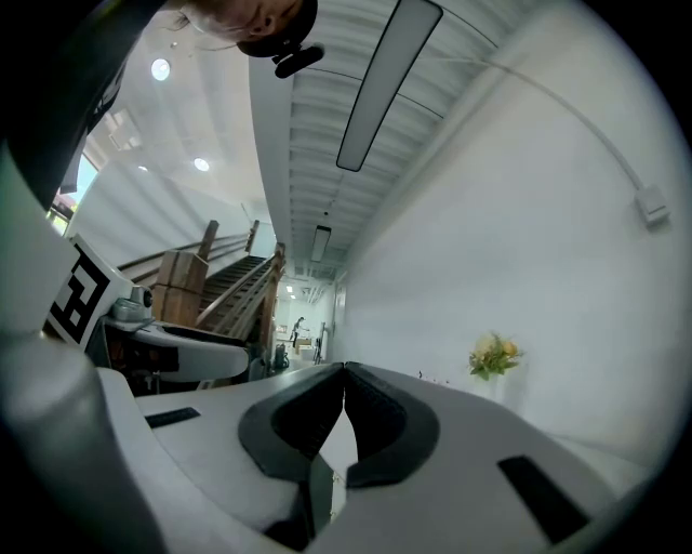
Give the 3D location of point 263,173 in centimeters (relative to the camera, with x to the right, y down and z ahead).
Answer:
(-84.1, -104.8, 137.5)

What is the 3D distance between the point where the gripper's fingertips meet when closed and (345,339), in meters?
2.625

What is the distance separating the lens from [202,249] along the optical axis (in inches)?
91.44

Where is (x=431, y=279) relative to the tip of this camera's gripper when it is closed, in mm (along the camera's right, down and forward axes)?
(535, -41, 841)

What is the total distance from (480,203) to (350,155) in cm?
91.5

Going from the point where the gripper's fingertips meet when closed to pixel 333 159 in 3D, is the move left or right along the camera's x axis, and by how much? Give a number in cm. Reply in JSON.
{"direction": "left", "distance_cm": 12.8}

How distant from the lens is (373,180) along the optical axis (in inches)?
65.11

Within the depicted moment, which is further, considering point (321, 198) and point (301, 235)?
point (301, 235)

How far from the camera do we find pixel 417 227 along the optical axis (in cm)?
116.6

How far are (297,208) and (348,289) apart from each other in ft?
5.136

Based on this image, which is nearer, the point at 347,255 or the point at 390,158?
the point at 390,158

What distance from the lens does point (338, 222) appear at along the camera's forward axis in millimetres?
2480

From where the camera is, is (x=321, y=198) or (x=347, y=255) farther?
(x=347, y=255)

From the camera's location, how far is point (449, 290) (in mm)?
802

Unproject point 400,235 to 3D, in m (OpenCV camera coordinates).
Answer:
(0.486, -0.384, 1.412)

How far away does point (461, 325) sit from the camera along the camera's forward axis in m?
0.684

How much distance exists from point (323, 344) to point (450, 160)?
3550mm

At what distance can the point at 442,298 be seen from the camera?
836mm

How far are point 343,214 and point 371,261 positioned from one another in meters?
0.846

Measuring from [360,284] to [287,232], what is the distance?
1.409m

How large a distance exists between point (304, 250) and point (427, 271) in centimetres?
291.5

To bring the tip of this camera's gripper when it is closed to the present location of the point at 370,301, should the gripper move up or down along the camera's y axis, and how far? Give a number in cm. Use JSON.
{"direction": "down", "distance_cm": 21.8}

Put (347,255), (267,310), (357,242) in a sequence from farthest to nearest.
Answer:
1. (347,255)
2. (357,242)
3. (267,310)

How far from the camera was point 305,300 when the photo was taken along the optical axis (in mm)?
3526

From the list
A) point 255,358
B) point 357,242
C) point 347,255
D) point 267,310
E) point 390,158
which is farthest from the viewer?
point 347,255

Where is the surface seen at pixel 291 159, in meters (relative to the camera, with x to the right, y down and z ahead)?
(-0.574, -1.223, 1.425)

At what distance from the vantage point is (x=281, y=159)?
1.263 m
